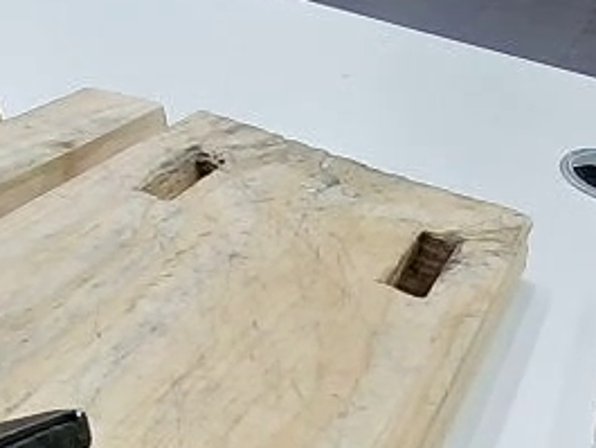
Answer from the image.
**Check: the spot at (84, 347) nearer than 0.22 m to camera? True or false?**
true

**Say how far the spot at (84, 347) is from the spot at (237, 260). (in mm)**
56 mm or so.

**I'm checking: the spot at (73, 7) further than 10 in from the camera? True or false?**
true

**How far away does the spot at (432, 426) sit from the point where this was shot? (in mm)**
161 mm, roughly.

